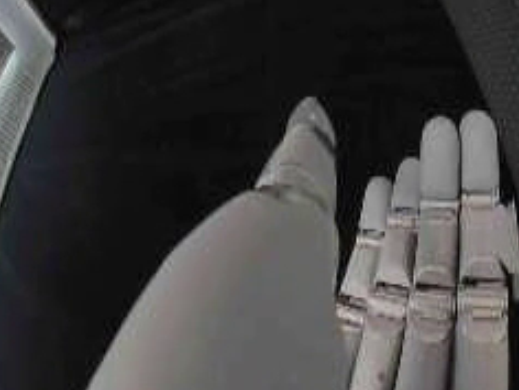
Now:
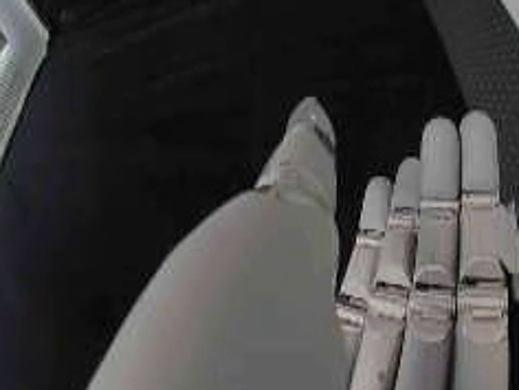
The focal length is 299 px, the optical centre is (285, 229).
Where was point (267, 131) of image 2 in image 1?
[279, 130]
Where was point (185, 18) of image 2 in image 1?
[193, 20]
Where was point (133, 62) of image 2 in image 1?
[140, 66]
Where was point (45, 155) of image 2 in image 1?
[53, 161]
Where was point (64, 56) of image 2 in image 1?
[72, 61]
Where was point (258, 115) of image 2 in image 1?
[270, 115]
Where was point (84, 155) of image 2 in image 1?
[94, 160]
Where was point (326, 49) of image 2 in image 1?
[336, 47]
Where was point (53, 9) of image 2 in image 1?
[59, 15]
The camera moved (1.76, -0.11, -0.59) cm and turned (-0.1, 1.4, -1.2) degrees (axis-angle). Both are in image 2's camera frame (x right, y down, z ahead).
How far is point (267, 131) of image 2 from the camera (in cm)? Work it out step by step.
Match in image 1: (279, 130)
Lens distortion: too large to triangulate
Depth: about 75.3 cm
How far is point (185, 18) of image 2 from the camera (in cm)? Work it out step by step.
Match in image 1: (193, 20)
Lens distortion: too large to triangulate
Depth: about 102.3 cm
